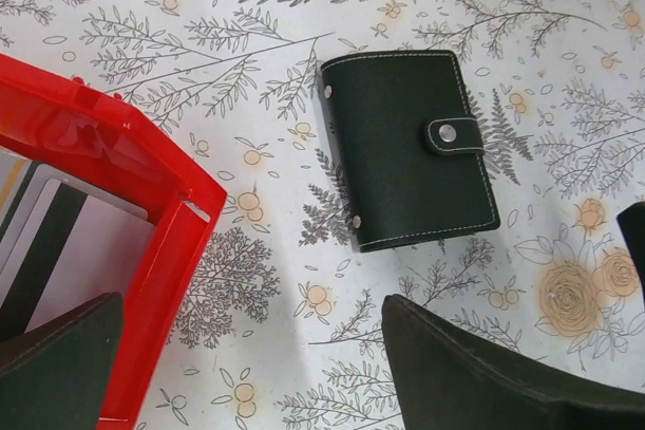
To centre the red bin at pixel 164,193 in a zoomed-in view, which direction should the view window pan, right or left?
Left

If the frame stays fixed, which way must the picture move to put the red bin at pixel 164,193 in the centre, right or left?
Right

